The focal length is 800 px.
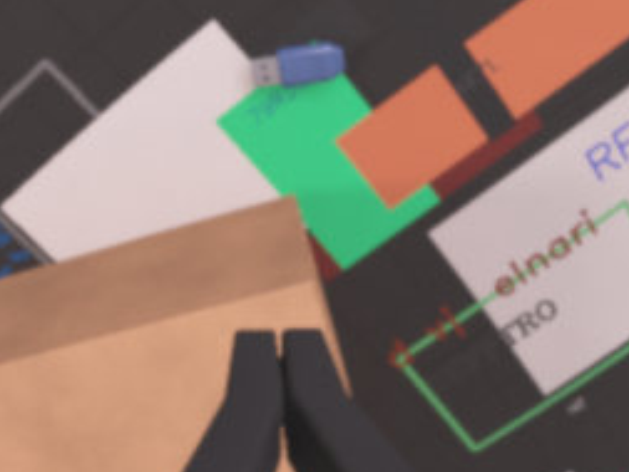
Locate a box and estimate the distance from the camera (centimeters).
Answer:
[130, 403], 30.8 centimeters

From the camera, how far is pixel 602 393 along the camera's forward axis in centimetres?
44.1

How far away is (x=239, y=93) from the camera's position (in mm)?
349

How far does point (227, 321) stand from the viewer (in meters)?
0.296

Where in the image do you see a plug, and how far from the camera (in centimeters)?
(299, 65), 33.8 centimeters

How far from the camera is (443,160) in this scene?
37.2 cm

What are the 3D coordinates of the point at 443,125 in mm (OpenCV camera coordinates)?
(60, -51, 364)

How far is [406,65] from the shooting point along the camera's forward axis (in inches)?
13.81

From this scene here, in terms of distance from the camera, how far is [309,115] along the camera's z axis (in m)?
0.356

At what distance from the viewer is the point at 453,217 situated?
385 millimetres

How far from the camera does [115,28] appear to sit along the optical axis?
330 mm
